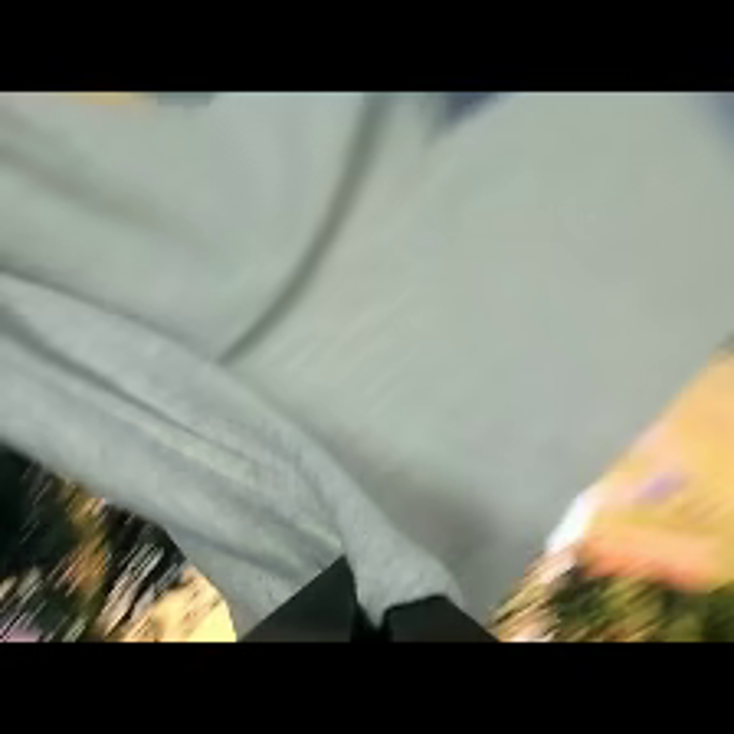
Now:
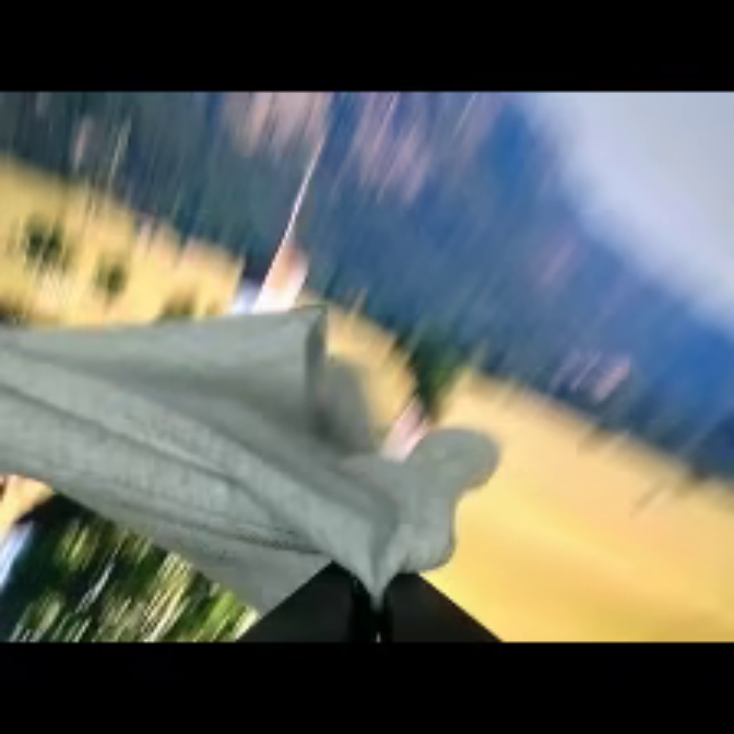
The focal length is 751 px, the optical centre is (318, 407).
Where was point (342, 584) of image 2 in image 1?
on the gripper
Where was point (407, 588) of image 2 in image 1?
on the gripper
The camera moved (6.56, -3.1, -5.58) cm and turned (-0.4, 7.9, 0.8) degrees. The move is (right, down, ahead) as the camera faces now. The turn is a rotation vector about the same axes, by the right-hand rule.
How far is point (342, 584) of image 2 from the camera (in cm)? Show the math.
In image 1: it moves with the camera, so can't triangulate
Estimated depth ≈ 14.0 cm
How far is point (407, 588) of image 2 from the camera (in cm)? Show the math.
In image 1: it moves with the camera, so can't triangulate
Estimated depth ≈ 13.9 cm
